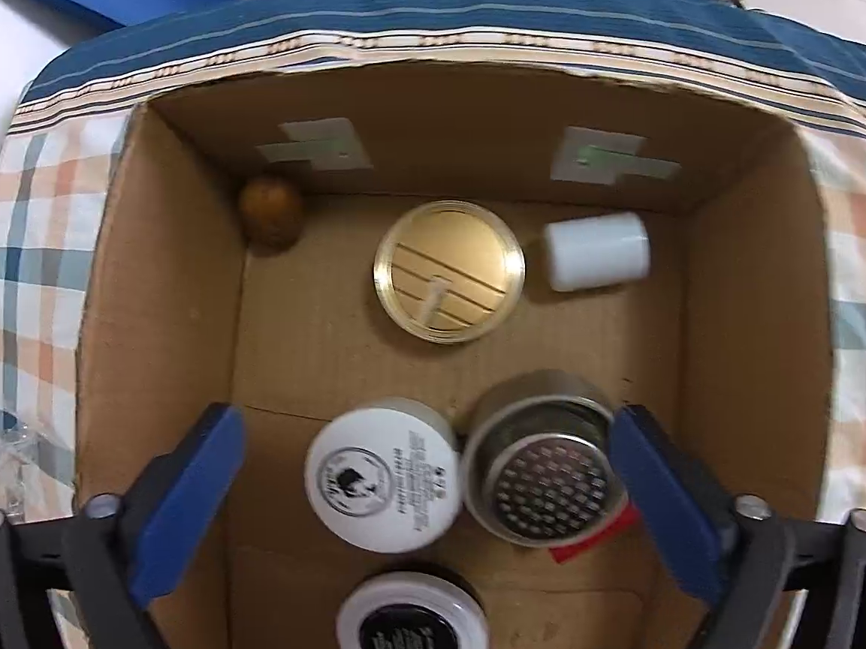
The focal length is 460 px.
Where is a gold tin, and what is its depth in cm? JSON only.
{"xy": [448, 264], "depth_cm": 20.6}
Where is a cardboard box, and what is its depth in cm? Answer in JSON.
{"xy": [719, 342], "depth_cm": 17.9}
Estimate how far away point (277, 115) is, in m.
0.175
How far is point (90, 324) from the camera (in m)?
0.140
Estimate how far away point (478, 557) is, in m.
0.209
